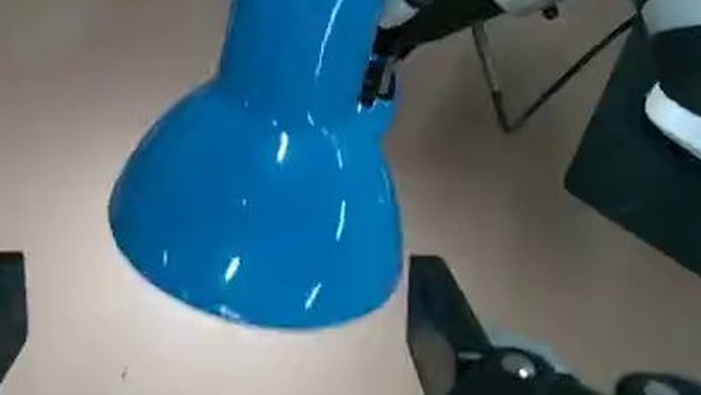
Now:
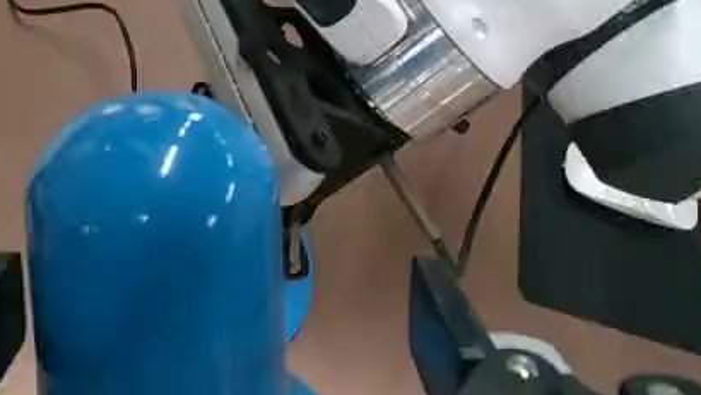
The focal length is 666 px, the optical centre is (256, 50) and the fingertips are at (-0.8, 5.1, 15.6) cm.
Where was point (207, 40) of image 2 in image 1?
out of view
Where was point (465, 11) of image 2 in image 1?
out of view
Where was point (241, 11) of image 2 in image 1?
out of view
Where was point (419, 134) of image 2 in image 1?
[510, 9]
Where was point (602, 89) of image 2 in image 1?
[694, 8]
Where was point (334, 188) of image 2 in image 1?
[428, 37]
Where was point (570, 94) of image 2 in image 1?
[661, 8]
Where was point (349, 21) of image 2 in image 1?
out of view
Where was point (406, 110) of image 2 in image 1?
out of view
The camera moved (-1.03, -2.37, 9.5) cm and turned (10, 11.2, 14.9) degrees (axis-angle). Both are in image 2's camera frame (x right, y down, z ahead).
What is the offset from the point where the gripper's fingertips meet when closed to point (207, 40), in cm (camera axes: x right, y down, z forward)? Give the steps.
Match in image 1: out of view, so can't triangulate
Depth by eye ≈ 29.9 cm
Right of the camera = (x - centre x) * depth / focal length = (207 - 256) * 29.9 / 666 = -2.2 cm
Down from the camera = (y - centre y) * depth / focal length = (40 - 50) * 29.9 / 666 = -0.4 cm
From the fingertips = (right, down, depth) - fingertips = (-2.2, -0.4, 29.9) - (-0.8, 5.1, 15.6) = (-1.4, -5.5, 14.3) cm
Would the fingertips close on that exact spot? no
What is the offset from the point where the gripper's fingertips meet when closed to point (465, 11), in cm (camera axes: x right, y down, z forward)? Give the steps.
Match in image 1: out of view, so can't triangulate
Depth by eye ≈ 28.4 cm
Right of the camera = (x - centre x) * depth / focal length = (465 - 256) * 28.4 / 666 = 8.9 cm
Down from the camera = (y - centre y) * depth / focal length = (11 - 50) * 28.4 / 666 = -1.7 cm
From the fingertips = (right, down, depth) - fingertips = (8.9, -1.7, 28.4) - (-0.8, 5.1, 15.6) = (9.7, -6.8, 12.8) cm
Would the fingertips close on that exact spot? no
